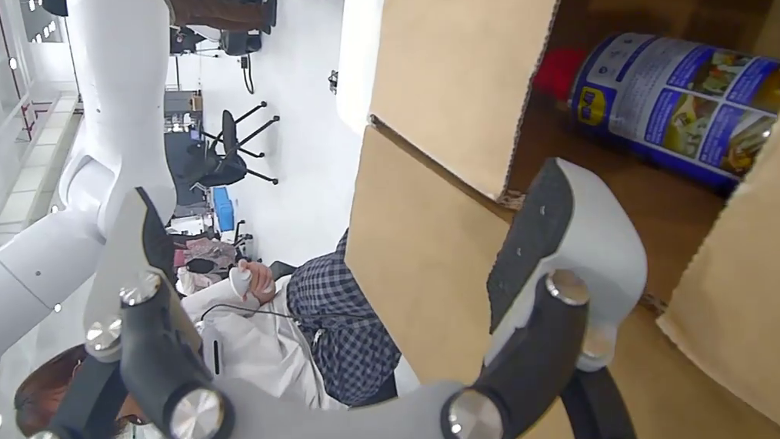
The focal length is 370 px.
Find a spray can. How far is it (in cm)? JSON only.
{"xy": [672, 114], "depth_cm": 16.5}
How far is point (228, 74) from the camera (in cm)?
397.8
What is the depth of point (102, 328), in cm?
7.9
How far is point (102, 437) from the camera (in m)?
0.070
